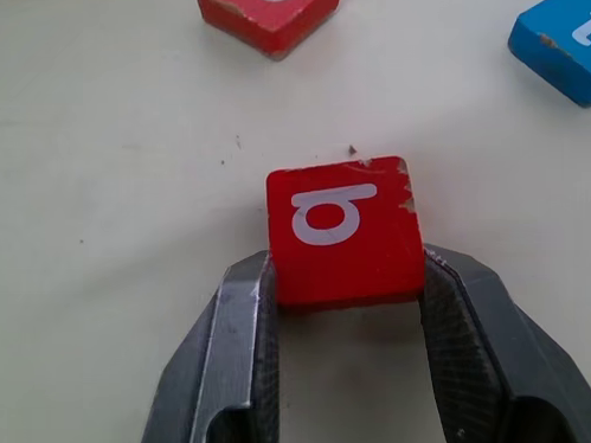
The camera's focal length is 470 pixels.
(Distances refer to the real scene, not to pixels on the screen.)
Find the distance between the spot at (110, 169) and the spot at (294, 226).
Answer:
0.056 metres or so.
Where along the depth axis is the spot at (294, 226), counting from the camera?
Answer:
I'd say 0.101 metres.
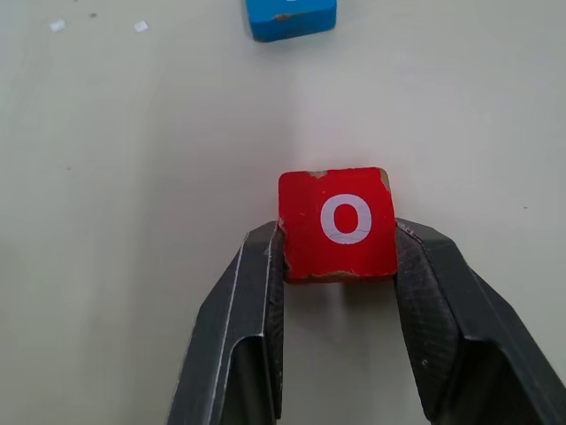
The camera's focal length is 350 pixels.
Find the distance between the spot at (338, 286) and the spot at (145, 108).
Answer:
0.094 metres or so.
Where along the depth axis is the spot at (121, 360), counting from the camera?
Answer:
I'd say 0.101 metres.
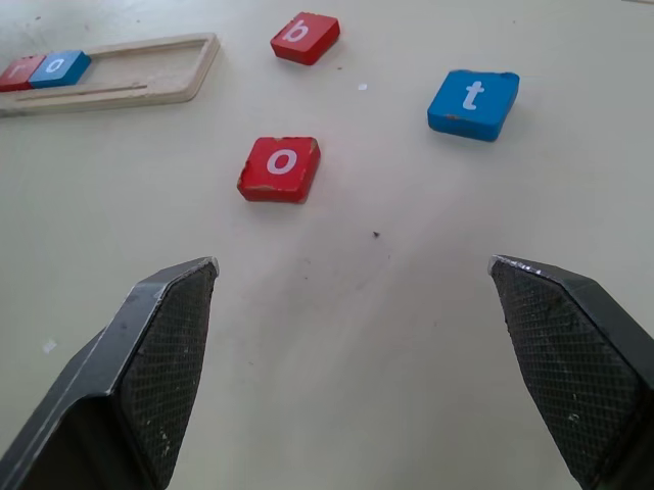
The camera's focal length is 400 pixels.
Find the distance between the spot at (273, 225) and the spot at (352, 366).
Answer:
0.069 metres or so.
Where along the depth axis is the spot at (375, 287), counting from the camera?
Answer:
I'd say 0.143 metres.
